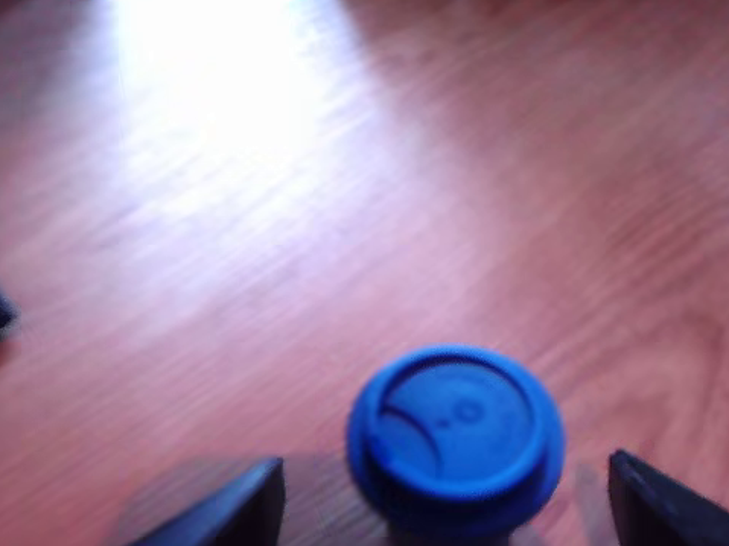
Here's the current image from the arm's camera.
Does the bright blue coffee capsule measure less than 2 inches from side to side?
yes
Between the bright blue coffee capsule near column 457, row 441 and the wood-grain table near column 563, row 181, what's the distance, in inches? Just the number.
5
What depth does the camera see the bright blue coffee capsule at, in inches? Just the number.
4
